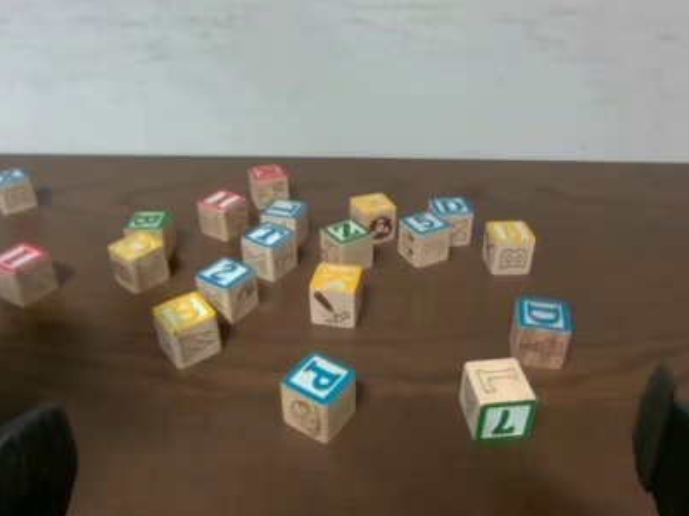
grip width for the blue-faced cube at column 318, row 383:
4.2 cm
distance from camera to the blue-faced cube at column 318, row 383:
29.3 cm
